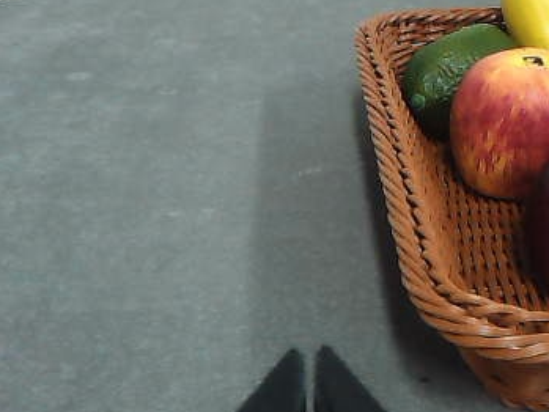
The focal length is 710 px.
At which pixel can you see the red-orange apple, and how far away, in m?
[523,120], 0.317 m

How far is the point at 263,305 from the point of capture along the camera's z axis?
31.4 centimetres

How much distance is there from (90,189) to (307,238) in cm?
13.0

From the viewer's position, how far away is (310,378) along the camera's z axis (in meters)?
0.206

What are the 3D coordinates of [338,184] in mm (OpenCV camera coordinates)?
(36, -12, 395)

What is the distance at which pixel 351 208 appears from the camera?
37.5 cm

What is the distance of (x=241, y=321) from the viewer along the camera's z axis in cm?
30.7

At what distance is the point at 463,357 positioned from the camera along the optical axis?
26.0 cm

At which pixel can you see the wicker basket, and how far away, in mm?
(425, 228), 252 mm

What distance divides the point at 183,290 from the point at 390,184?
0.108 meters

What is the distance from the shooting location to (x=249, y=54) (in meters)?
0.563

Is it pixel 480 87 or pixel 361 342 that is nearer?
pixel 361 342

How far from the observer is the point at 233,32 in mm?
607

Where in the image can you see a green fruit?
[449,73]

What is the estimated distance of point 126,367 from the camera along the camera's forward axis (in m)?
0.288

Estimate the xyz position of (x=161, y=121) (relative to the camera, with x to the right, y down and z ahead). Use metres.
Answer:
(-0.074, -0.055, 0.469)

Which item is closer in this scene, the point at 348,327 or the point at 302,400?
the point at 302,400

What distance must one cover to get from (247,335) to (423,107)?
168 millimetres

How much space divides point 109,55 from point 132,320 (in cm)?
31.8
